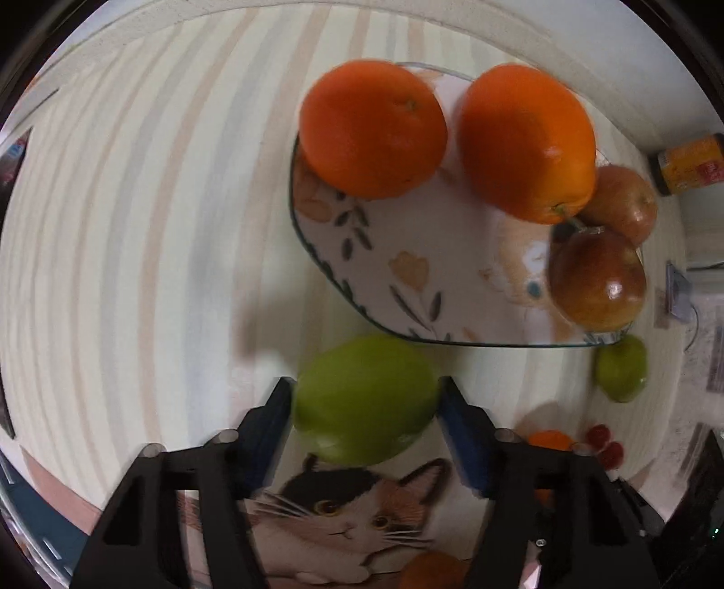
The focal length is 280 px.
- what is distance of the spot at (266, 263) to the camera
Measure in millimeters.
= 133
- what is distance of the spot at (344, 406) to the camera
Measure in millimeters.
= 93
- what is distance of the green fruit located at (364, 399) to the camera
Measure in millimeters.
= 94
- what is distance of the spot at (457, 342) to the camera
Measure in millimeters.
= 120
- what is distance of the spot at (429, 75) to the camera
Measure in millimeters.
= 117
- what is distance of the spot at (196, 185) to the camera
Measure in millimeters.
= 125
